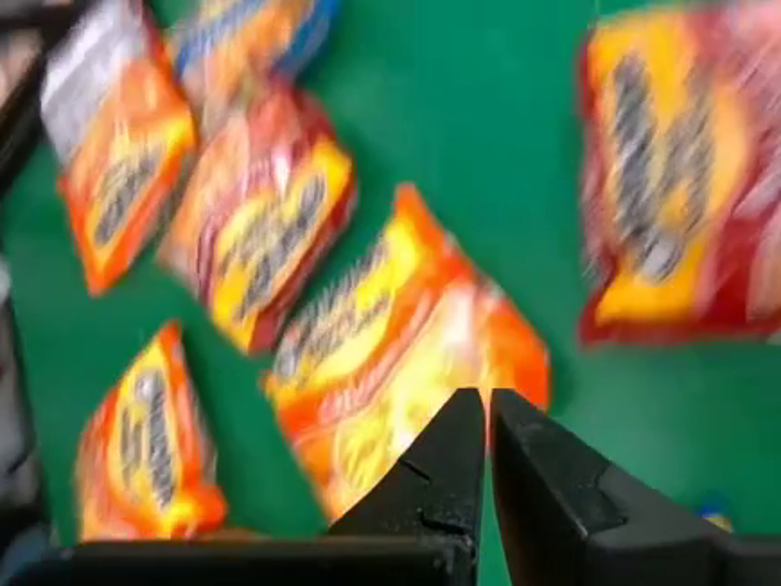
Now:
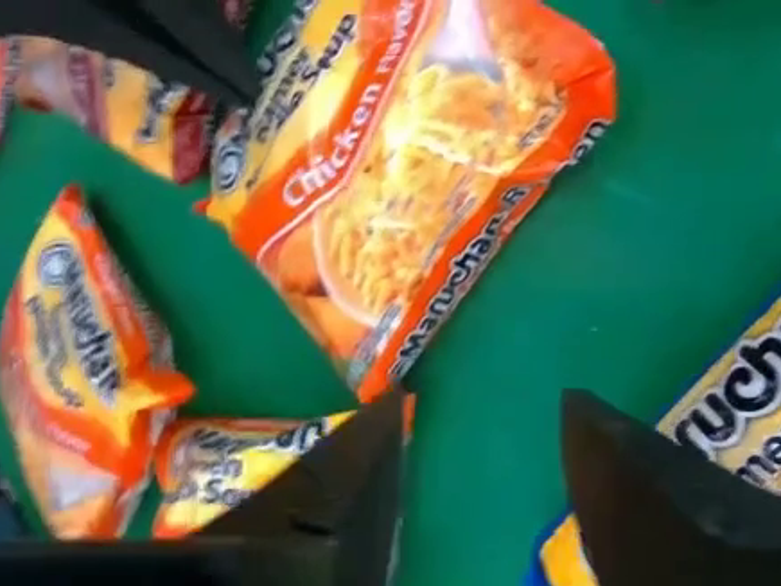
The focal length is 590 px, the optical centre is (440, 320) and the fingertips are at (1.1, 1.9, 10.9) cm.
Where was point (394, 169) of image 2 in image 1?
[395, 414]
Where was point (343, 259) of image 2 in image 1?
[350, 465]
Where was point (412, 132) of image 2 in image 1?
[411, 392]
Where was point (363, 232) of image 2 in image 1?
[367, 450]
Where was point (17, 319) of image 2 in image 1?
[108, 422]
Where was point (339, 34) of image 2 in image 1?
[377, 305]
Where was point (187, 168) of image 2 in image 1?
[259, 345]
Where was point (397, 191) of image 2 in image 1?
[395, 429]
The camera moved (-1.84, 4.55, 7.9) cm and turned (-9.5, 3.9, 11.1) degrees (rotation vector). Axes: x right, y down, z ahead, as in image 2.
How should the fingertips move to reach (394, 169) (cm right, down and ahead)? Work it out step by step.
Same point in image 1: (395, 414)
Lens distortion: small
Corrected for the turn = (395, 414) rotated by (9.5, -3.9, -11.1) degrees = (365, 327)
Disparity in y = 327 - 169 = 158 px
Pixels from centre = 327 - 320 = 7 px
Depth = (focal length * move down - pixels from centre * move ahead) / disparity = (590 * 4.55 - 7 * 7.9) / 158 = (2684.5 - 55.3) / 158 = 2629.2 / 158 = 16.6 cm
Right of the camera = (x - centre x) * depth / focal length = (394 - 440) * 16.6 / 590 = -1.3 cm
Down from the camera = (y - centre y) * depth / focal length = (169 - 320) * 16.6 / 590 = -4.2 cm
Offset = (right, down, depth) - fingertips = (-1.3, -4.2, 16.6) - (1.1, 1.9, 10.9) = (-2.4, -6.1, 5.7) cm
If I closed now, would that point be between the fingertips? no
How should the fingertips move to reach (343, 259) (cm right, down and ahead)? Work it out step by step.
Same point in image 1: (350, 465)
Lens distortion: small
Corrected for the turn = (350, 465) rotated by (9.5, -3.9, -11.1) degrees = (332, 384)
Disparity in y = 384 - 259 = 125 px
Pixels from centre = 384 - 320 = 64 px
Depth = (focal length * move down - pixels from centre * move ahead) / disparity = (590 * 4.55 - 64 * 7.9) / 125 = (2684.5 - 505.6) / 125 = 2178.9 / 125 = 17.4 cm
Right of the camera = (x - centre x) * depth / focal length = (343 - 440) * 17.4 / 590 = -2.9 cm
Down from the camera = (y - centre y) * depth / focal length = (259 - 320) * 17.4 / 590 = -1.8 cm
Offset = (right, down, depth) - fingertips = (-2.9, -1.8, 17.4) - (1.1, 1.9, 10.9) = (-4.0, -3.7, 6.5) cm
If I closed now, would that point be between the fingertips? no
